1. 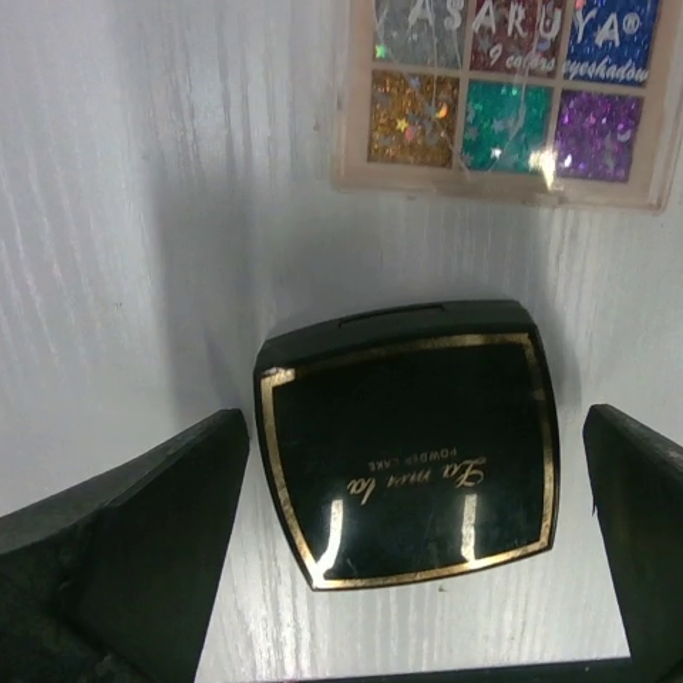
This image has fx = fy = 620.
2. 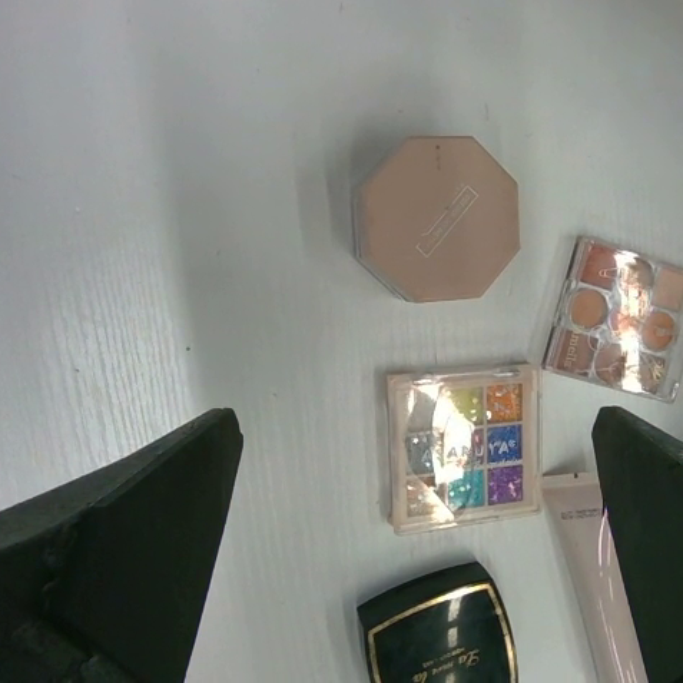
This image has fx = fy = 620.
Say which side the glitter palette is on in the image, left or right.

right

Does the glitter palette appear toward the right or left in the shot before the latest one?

right

